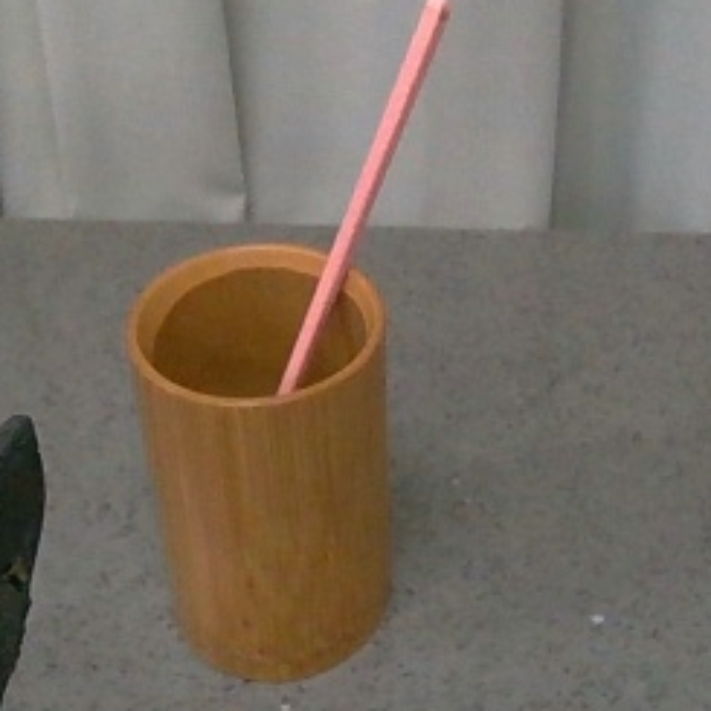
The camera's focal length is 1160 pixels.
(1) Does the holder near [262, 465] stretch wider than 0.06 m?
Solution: yes
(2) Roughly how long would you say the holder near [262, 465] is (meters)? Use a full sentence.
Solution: Tip to tip, the holder near [262, 465] measures about 0.148 m.
